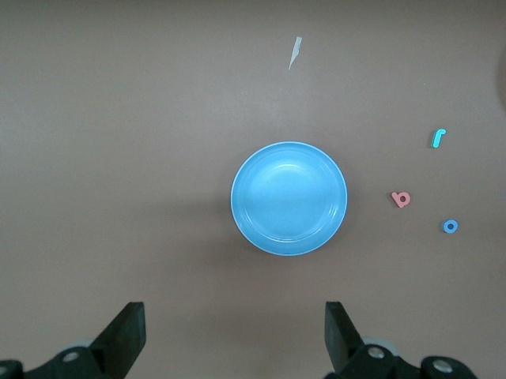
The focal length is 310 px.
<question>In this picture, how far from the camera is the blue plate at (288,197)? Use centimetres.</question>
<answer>54.0 cm</answer>
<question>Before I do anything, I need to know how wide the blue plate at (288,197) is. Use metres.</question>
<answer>0.197 m</answer>
